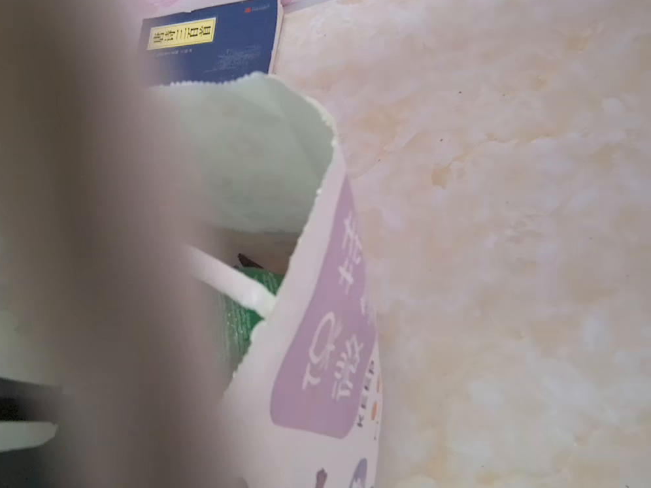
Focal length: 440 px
nearer the camera? the spot at (459, 215) or the spot at (629, 428)
Answer:
The spot at (629, 428)
How far from the spot at (450, 398) is the spot at (4, 394)? Roughly is fine.
Answer:
Around 29 cm
At what distance from the camera does the spot at (521, 223) appear? Roughly is fine.
Answer:
Around 39 cm
Can you tell me whether the spot at (347, 76) or the spot at (450, 398) is closer to the camera?
Answer:
The spot at (450, 398)
Depth to the spot at (4, 394), please. Roughly is fine.
Answer:
Around 11 cm
does the spot at (183, 11) exceed 100 cm in distance from the camera
True or false?
Answer:
False
